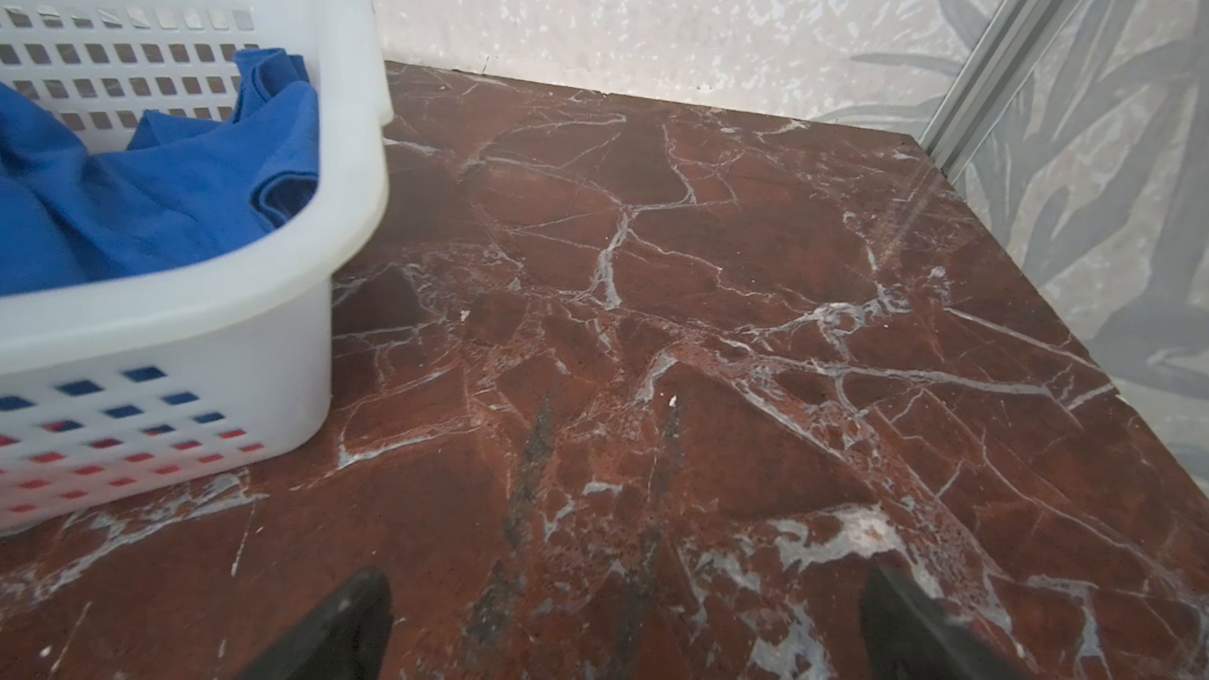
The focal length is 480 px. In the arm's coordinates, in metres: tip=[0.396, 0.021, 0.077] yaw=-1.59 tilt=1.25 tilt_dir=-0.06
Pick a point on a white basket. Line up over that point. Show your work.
White basket: at (133, 385)
Spot straight below the gripper: (585, 669)
Offset right in the picture ≈ -0.111 m
Offset up in the picture ≈ 0.036 m
Picture right, in the arm's axes = (cos(yaw), sin(yaw)) = (cos(-1.59), sin(-1.59)) = (-0.019, -1.000)
Picture up, in the arm's axes = (-sin(yaw), cos(yaw)) = (1.000, -0.019)
Move = offset right · picture right + offset up · picture up = -0.111 · (-0.019, -1.000) + 0.036 · (1.000, -0.019) = (0.038, 0.110) m
Target = tip + move = (0.396, 0.021) + (0.038, 0.110) = (0.434, 0.131) m
Length of the move = √(0.038² + 0.110²) = 0.116 m
Already lined up (within 0.02 m)? 0.116 ≥ 0.02, so no
